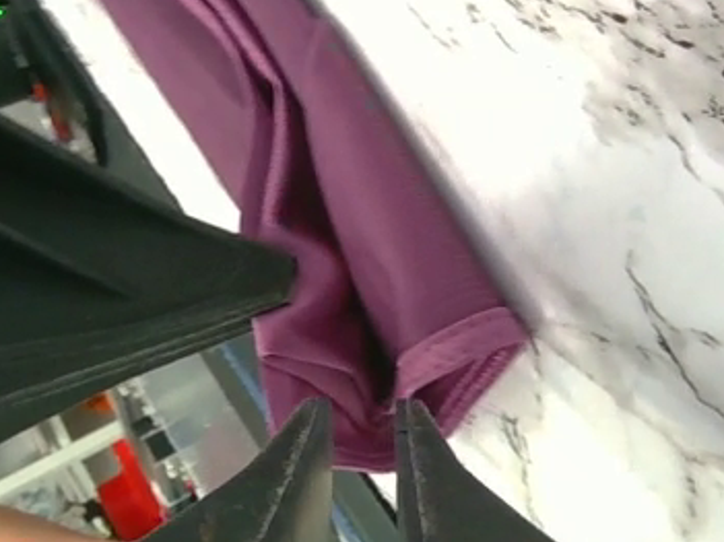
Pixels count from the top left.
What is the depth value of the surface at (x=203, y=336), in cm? The surface at (x=203, y=336) appears at a camera distance of 18.0 centimetres.
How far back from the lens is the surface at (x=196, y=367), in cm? The surface at (x=196, y=367) appears at a camera distance of 52.8 centimetres.
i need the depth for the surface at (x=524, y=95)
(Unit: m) The surface at (x=524, y=95) is at a depth of 0.138 metres.
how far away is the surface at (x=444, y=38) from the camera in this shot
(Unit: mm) The depth of the surface at (x=444, y=38) is 150 millimetres.
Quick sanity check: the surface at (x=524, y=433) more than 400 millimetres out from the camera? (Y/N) N
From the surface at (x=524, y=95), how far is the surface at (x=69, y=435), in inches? Going straight from the surface at (x=524, y=95) to the surface at (x=69, y=435) covers 87.0 inches.
